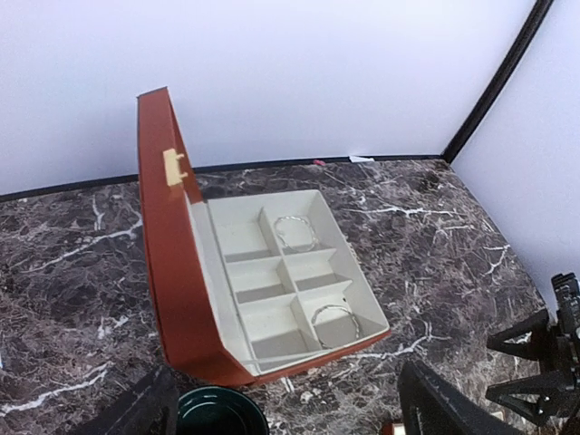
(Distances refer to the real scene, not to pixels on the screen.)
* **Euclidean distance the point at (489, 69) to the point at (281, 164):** 22.8 in.
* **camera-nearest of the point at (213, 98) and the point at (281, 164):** The point at (213, 98).
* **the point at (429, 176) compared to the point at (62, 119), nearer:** The point at (62, 119).
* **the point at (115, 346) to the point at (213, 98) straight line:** 14.4 in.
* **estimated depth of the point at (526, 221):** 24.6 in.
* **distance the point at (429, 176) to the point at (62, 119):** 29.3 in.
